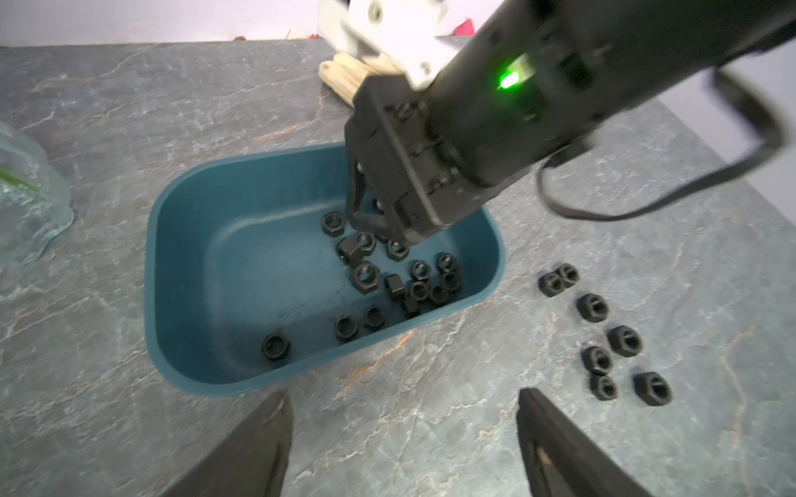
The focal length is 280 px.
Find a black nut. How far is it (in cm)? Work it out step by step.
Position in the image: (651, 385)
Endpoints: (636, 393), (668, 385)
Size in pixels = √((668 − 636)² + (393 − 385)²) = 33 px
Real size ≈ 3.0 cm
Distance from the camera = focal length × real size ÷ size in pixels = 280 × 3.0 ÷ 33 = 25.5 cm
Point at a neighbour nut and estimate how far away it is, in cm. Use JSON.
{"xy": [333, 223], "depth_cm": 27.8}
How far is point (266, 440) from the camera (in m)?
0.077
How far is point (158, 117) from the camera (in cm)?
31.2
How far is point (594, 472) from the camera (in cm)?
6.1
